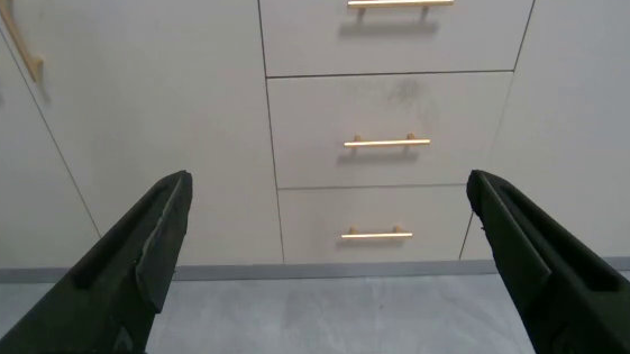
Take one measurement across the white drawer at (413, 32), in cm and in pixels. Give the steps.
Physical size ≈ 40.5 cm
Edges: (263, 32), (523, 32)
Size in pixels = 523 − 263 = 260 px
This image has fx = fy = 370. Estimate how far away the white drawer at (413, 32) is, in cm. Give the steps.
Distance = focal length × physical size / size in pixels = 370 × 40.5 / 260 = 57.6 cm
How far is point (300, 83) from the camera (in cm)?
61.6
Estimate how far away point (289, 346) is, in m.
0.790
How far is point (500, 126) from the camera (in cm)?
66.6
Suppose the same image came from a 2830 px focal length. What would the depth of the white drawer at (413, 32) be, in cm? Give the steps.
Distance = focal length × physical size / size in pixels = 2830 × 40.5 / 260 = 440.8 cm
